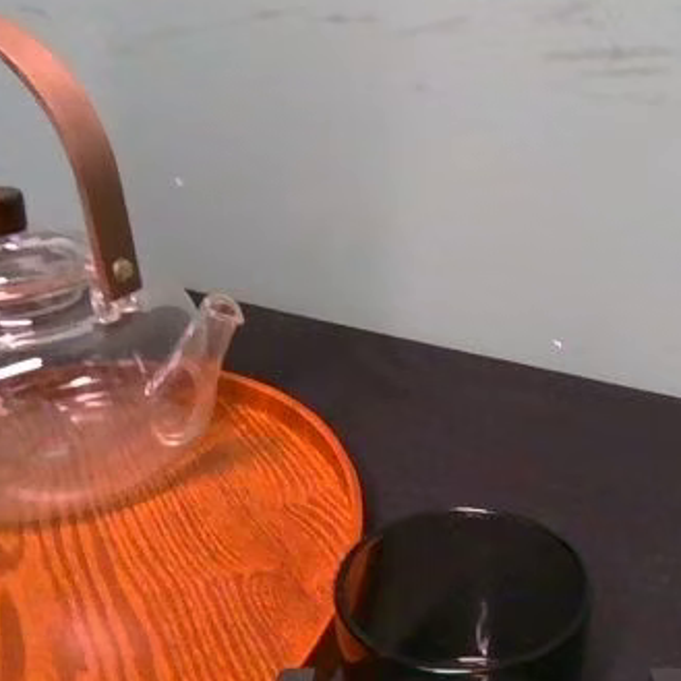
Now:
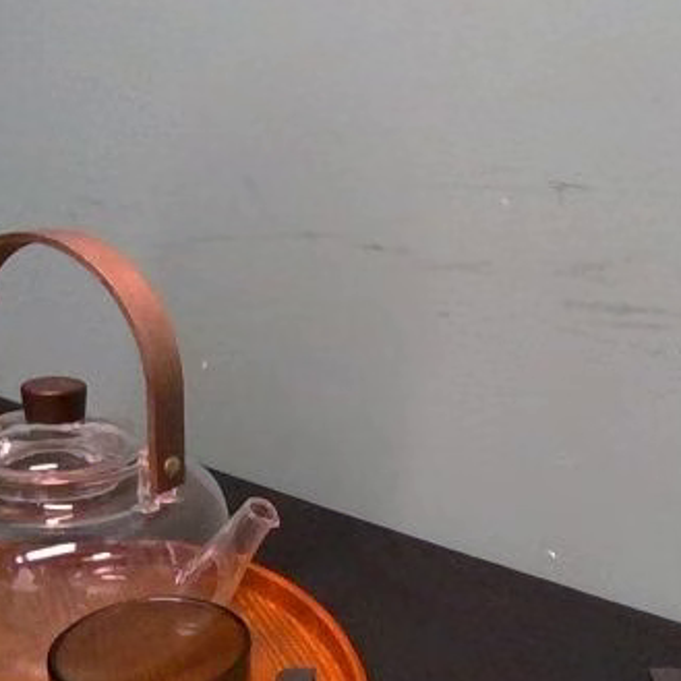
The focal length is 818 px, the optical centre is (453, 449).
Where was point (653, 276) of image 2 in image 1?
[647, 8]
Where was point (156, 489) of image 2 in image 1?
[109, 295]
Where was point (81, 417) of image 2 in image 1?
[23, 227]
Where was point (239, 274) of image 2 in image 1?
[197, 72]
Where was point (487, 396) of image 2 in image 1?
[475, 178]
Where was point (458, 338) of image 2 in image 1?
[437, 114]
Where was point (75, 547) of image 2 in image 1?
[40, 366]
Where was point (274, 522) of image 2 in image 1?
[238, 319]
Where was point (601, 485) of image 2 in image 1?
[603, 263]
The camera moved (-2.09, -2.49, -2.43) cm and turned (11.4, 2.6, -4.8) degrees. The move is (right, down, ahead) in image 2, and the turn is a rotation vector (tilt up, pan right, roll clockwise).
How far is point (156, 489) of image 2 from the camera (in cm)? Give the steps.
Same point in image 1: (109, 295)
Lens distortion: small
With the camera's turn undone = (109, 295) rotated by (-11.4, -2.6, 4.8) degrees = (80, 428)
Disparity in x = 80 - 156 = -76 px
Pixels from centre = 80 - 453 = -373 px
Depth = (focal length * move right - pixels from centre * move ahead) / disparity = (818 * (-2.09) - (-373) * (-2.43)) / (-76) = (-1709.62 - 906.39) / (-76) = -2616.01 / (-76) = 34.4 cm
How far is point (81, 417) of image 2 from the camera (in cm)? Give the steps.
Same point in image 1: (23, 227)
Lens distortion: small
With the camera's turn undone = (23, 227) rotated by (-11.4, -2.6, 4.8) degrees = (5, 356)
Disparity in x = 5 - 81 = -76 px
Pixels from centre = 5 - 453 = -448 px
Depth = (focal length * move right - pixels from centre * move ahead) / disparity = (818 * (-2.09) - (-448) * (-2.43)) / (-76) = (-1709.62 - 1088.64) / (-76) = -2798.26 / (-76) = 36.8 cm
